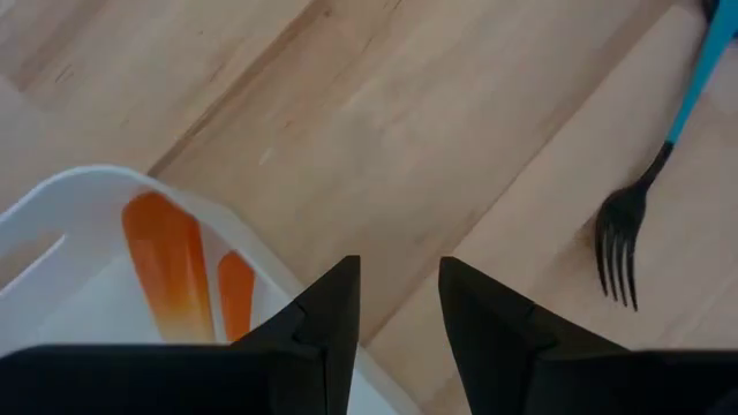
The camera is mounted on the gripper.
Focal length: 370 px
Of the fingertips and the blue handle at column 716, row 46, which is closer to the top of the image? The blue handle at column 716, row 46
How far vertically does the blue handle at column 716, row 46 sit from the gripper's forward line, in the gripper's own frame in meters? 0.071 m up
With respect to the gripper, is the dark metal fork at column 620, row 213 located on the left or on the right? Right
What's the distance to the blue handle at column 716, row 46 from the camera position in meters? 0.209 m
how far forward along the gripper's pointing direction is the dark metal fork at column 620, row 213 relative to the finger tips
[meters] 0.098 m
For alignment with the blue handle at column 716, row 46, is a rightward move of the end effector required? Yes
